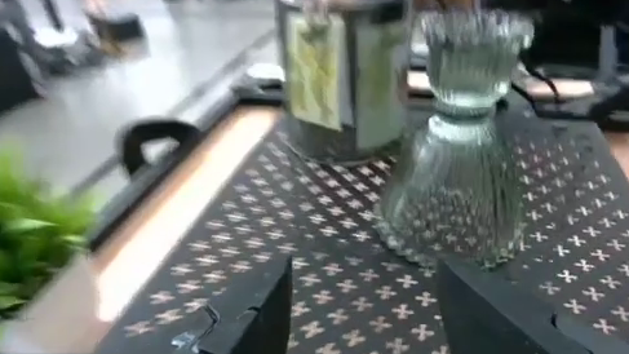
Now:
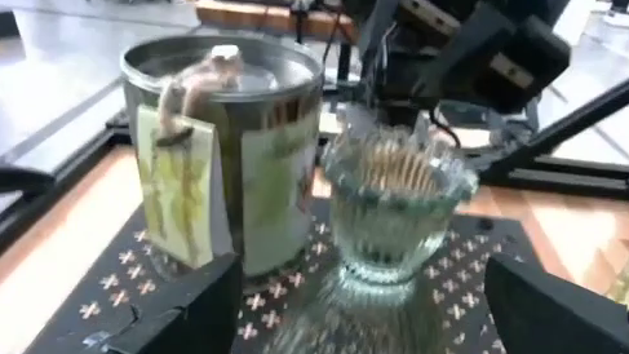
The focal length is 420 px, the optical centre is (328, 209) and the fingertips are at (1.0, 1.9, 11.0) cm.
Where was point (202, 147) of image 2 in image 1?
[333, 37]
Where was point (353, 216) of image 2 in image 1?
[439, 64]
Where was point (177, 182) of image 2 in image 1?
[315, 64]
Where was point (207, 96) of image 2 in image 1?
[336, 2]
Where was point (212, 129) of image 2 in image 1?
[341, 22]
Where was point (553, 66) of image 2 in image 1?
out of view
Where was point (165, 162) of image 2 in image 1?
[308, 51]
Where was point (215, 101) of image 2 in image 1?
[340, 8]
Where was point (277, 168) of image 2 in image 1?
[382, 57]
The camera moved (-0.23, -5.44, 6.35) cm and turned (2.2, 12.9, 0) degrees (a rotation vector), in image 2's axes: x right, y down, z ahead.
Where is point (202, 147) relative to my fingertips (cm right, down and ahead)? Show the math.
In image 1: (333, 37)
Lens distortion: small
Corrected for the turn = (333, 37) rotated by (-2.2, -12.9, 0) degrees = (238, 52)
Disparity in y = 52 - 147 = -95 px
Pixels from centre = 52 - 209 = -157 px
Depth = (focal length * move down - pixels from centre * move ahead) / disparity = (420 * (-5.44) - (-157) * 6.35) / (-95) = (-2284.8 - (-996.95)) / (-95) = -1287.85 / (-95) = 13.6 cm
Right of the camera = (x - centre x) * depth / focal length = (202 - 328) * 13.6 / 420 = -4.1 cm
Down from the camera = (y - centre y) * depth / focal length = (147 - 209) * 13.6 / 420 = -2.0 cm
Offset = (right, down, depth) - fingertips = (-4.1, -2.0, 13.6) - (1.0, 1.9, 11.0) = (-5.1, -3.9, 2.6) cm
Between the fingers? no
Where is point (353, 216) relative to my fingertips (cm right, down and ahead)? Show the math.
In image 1: (439, 64)
Lens distortion: small
Corrected for the turn = (439, 64) rotated by (-2.2, -12.9, 0) degrees = (341, 86)
Disparity in y = 86 - 216 = -130 px
Pixels from centre = 86 - 209 = -123 px
Depth = (focal length * move down - pixels from centre * move ahead) / disparity = (420 * (-5.44) - (-123) * 6.35) / (-130) = (-2284.8 - (-781.05)) / (-130) = -1503.75 / (-130) = 11.6 cm
Right of the camera = (x - centre x) * depth / focal length = (353 - 328) * 11.6 / 420 = 0.7 cm
Down from the camera = (y - centre y) * depth / focal length = (216 - 209) * 11.6 / 420 = 0.2 cm
Offset = (right, down, depth) - fingertips = (0.7, 0.2, 11.6) - (1.0, 1.9, 11.0) = (-0.3, -1.7, 0.6) cm
Between the fingers? maybe
